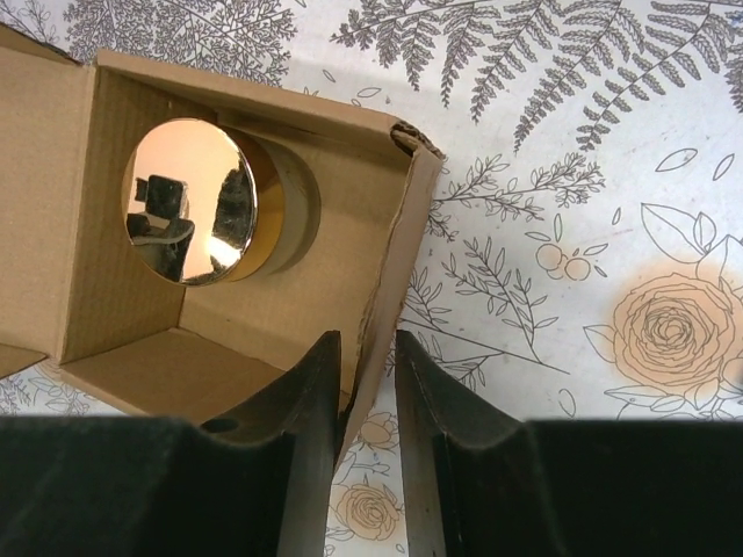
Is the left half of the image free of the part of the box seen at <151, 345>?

No.

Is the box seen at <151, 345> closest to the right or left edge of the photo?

Left.

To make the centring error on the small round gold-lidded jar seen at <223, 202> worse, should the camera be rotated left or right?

Right.

